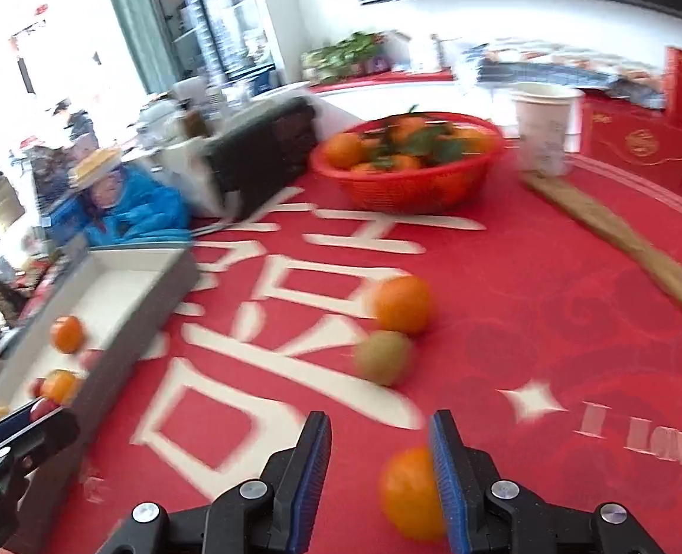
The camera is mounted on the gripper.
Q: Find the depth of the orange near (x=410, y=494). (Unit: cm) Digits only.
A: 9.6
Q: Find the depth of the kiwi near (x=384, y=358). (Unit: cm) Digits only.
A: 16.6
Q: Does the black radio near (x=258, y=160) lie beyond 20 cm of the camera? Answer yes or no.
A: Yes
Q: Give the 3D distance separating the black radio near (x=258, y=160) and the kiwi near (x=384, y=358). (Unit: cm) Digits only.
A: 27.3
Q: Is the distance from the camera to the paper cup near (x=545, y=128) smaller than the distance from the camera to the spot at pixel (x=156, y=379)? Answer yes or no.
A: No
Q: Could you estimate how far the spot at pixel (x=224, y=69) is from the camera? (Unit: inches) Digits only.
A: 78.1
